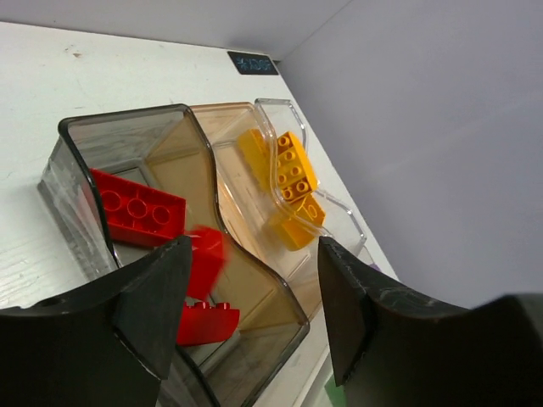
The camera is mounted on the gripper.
Q: Suppose a sheet of paper hides the photo's left half. Would most of the smoky bin at 127,119 be hidden? Return JSON.
A: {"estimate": "yes"}
Q: If the wrist turned the camera away from the smoky bin at 127,119, would it be turning right or left? Return JSON.
A: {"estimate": "right"}
